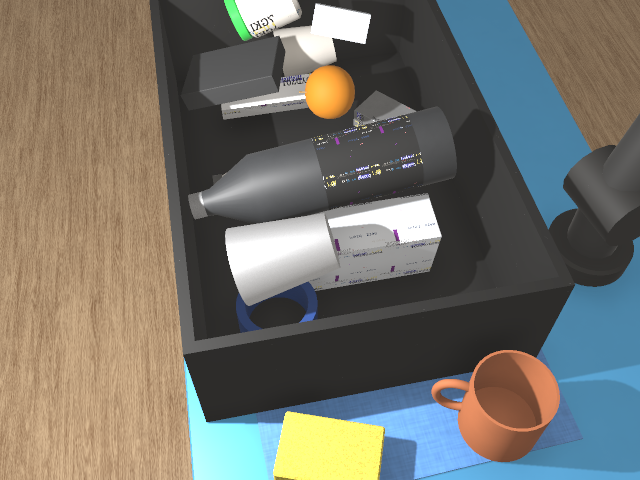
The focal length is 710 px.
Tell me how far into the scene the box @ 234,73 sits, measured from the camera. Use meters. 0.964 m
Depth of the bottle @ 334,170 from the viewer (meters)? 0.800 m
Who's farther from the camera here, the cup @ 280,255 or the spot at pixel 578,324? The spot at pixel 578,324
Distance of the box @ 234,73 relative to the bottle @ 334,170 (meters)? 0.258 m
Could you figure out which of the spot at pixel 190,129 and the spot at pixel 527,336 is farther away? The spot at pixel 190,129
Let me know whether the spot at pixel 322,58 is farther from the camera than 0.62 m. Yes
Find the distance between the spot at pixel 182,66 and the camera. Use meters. 1.132 m
